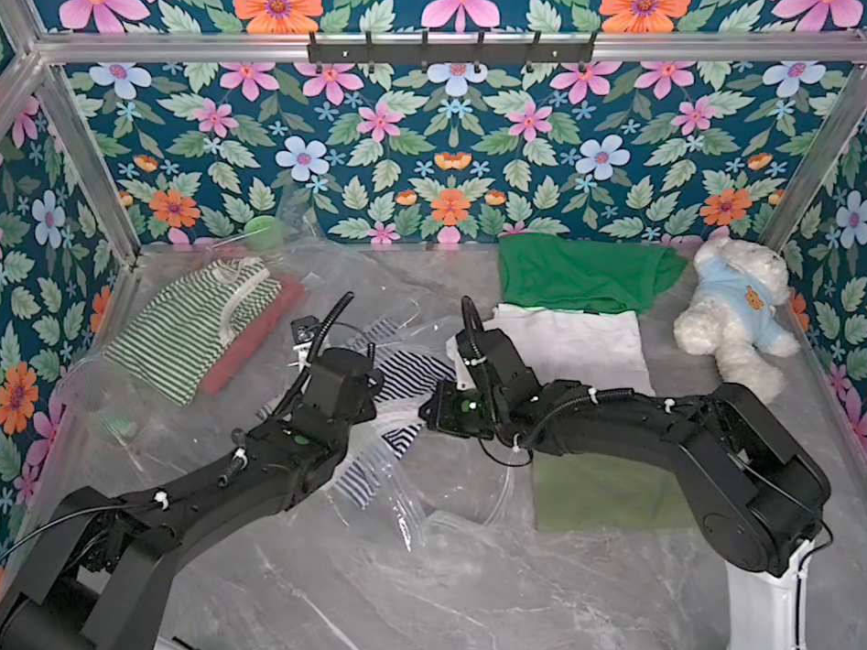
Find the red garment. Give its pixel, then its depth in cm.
(262, 322), 106.2 cm
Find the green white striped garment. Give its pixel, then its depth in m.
(171, 342), 1.039 m
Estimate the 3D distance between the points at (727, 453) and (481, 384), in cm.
29.0
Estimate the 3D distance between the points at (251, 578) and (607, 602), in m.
0.453
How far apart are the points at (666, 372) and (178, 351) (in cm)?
76.1
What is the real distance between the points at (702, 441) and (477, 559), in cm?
43.3
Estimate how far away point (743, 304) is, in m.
1.034
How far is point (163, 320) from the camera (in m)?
1.063
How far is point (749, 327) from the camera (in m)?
1.032
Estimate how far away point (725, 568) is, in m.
0.553
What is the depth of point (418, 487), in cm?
92.5
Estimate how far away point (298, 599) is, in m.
0.845
